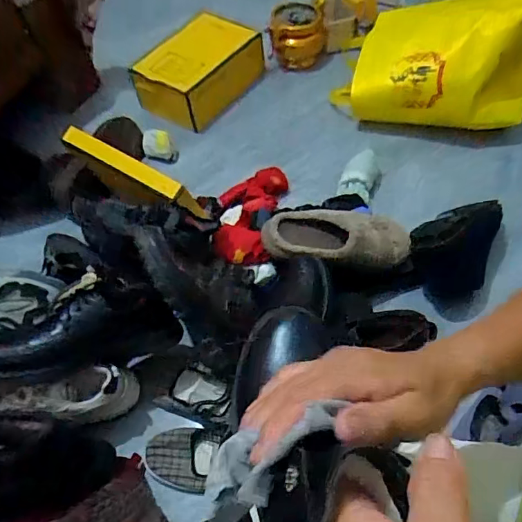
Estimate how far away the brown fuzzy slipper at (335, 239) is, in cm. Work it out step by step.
Opposite edges: (261, 228), (411, 246)
Actual size parallel to the image plane ≈ 26.8 cm
Apparent size = √((411 - 261)² + (246 - 228)²) = 151 px
Focal length ≈ 480 px
Depth = focal length × actual size / apparent size = 480 × 26.8 / 151 = 85.2 cm
